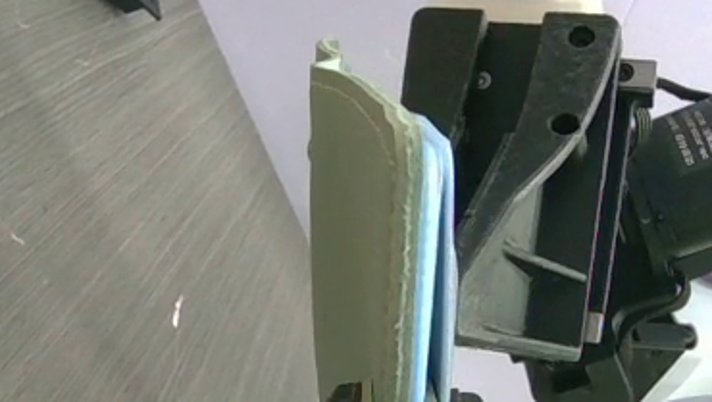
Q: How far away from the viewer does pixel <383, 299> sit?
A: 112 millimeters
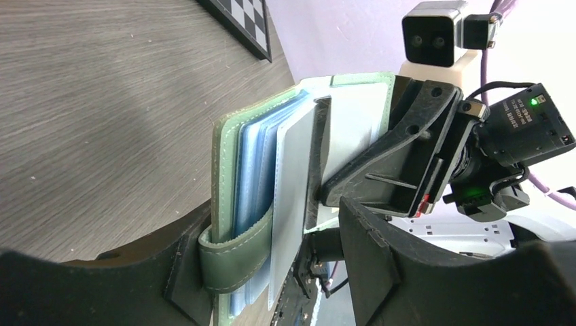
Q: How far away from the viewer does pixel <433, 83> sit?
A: 207 millimeters
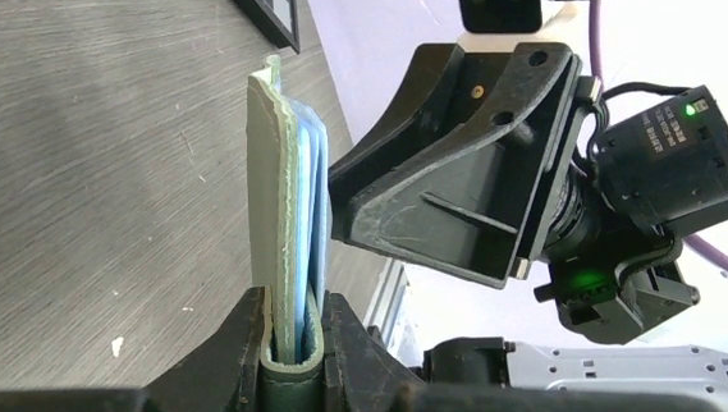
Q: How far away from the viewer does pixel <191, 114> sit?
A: 379 millimeters
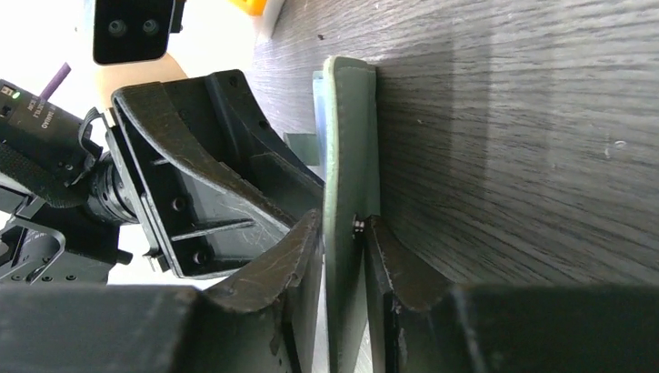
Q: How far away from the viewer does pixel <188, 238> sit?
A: 205 millimeters
